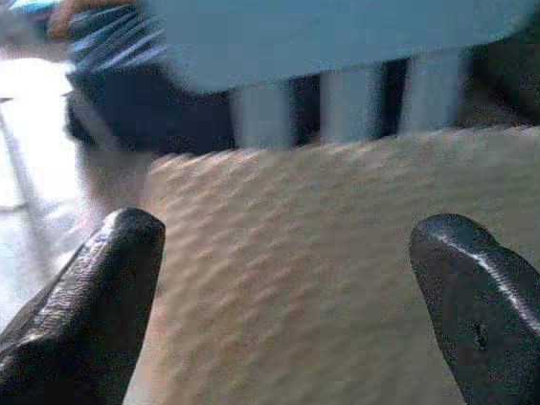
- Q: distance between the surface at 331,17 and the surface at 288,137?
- approx. 0.107m
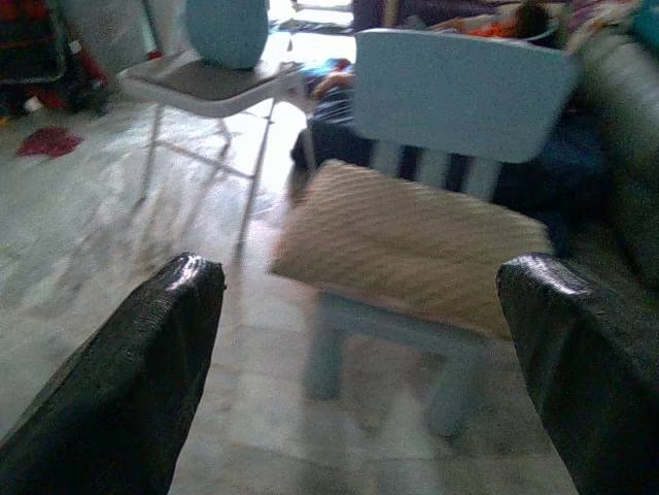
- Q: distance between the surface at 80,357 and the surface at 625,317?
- approx. 0.087m
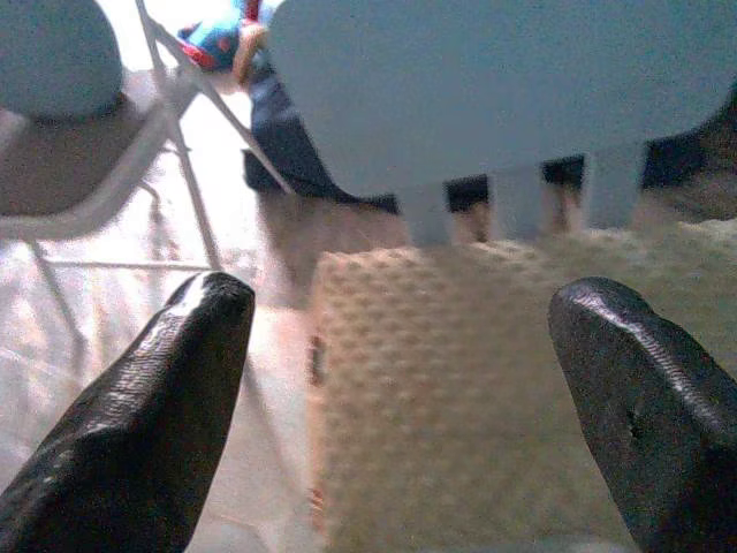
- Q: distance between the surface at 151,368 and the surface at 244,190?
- approx. 1.127m
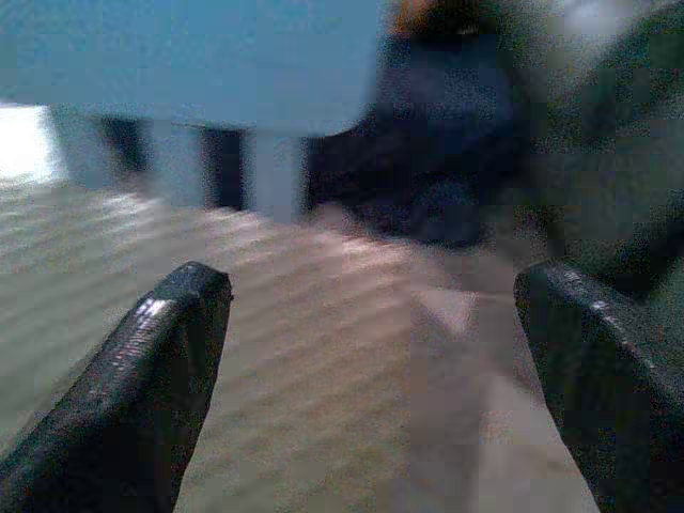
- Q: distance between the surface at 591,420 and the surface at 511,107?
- approx. 0.880m
